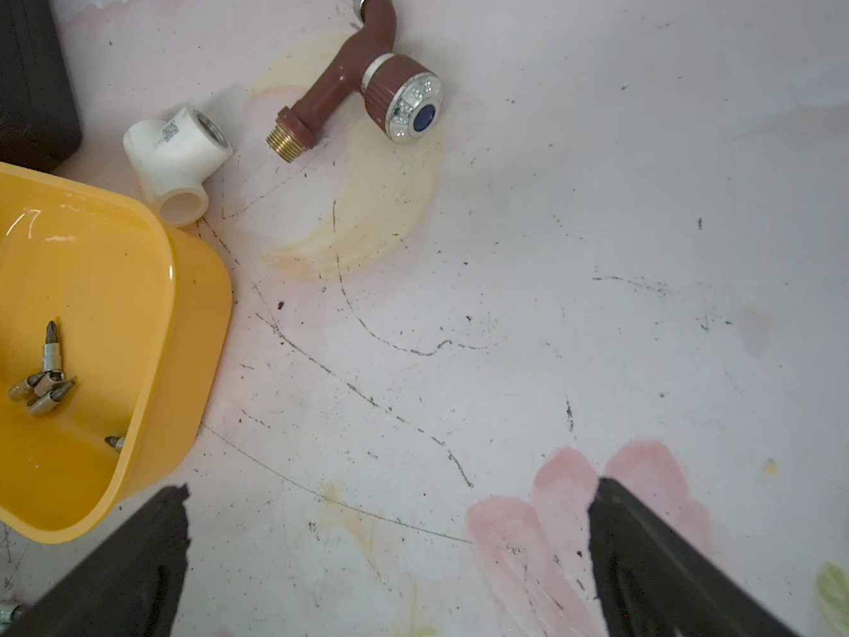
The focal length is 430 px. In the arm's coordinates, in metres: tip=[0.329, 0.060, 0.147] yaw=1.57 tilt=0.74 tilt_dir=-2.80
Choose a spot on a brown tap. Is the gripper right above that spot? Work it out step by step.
Brown tap: at (361, 80)
Where the gripper would land: (461, 427)
Error right in the image: about -0.046 m
Error up in the image: about 0.173 m
Image right, in the arm's axes = (cos(yaw), sin(yaw)) = (cos(1.57), sin(1.57)) = (0.001, 1.000)
Image up, in the arm's axes = (-sin(yaw), cos(yaw)) = (-1.000, 0.001)
Move = error right * image right + error up * image up = -0.046 * (0.001, 1.000) + 0.173 * (-1.000, 0.001) = (-0.173, -0.046) m
Target = tip + move = (0.329, 0.060) + (-0.173, -0.046) = (0.156, 0.014) m
Distance to move = sqrt((-0.173)^2 + (-0.046)^2) = 0.179 m
Lined up (within 0.02 m)? 0.179 >= 0.02, so no
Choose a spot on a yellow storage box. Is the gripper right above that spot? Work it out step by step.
Yellow storage box: at (181, 351)
Where the gripper would land: (461, 427)
Error right in the image: about -0.134 m
Error up in the image: about 0.034 m
Image right, in the arm's axes = (cos(yaw), sin(yaw)) = (cos(1.57), sin(1.57)) = (0.001, 1.000)
Image up, in the arm's axes = (-sin(yaw), cos(yaw)) = (-1.000, 0.001)
Move = error right * image right + error up * image up = -0.134 * (0.001, 1.000) + 0.034 * (-1.000, 0.001) = (-0.034, -0.134) m
Target = tip + move = (0.329, 0.060) + (-0.034, -0.134) = (0.295, -0.074) m
Distance to move = sqrt((-0.034)^2 + (-0.134)^2) = 0.138 m
Lined up (within 0.02 m)? 0.138 >= 0.02, so no
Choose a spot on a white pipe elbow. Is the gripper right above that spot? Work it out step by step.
White pipe elbow: at (176, 155)
Where the gripper would land: (461, 427)
Error right in the image: about -0.161 m
Error up in the image: about 0.143 m
Image right, in the arm's axes = (cos(yaw), sin(yaw)) = (cos(1.57), sin(1.57)) = (0.001, 1.000)
Image up, in the arm's axes = (-sin(yaw), cos(yaw)) = (-1.000, 0.001)
Move = error right * image right + error up * image up = -0.161 * (0.001, 1.000) + 0.143 * (-1.000, 0.001) = (-0.143, -0.161) m
Target = tip + move = (0.329, 0.060) + (-0.143, -0.161) = (0.186, -0.101) m
Distance to move = sqrt((-0.143)^2 + (-0.161)^2) = 0.215 m
Lined up (within 0.02 m)? 0.215 >= 0.02, so no
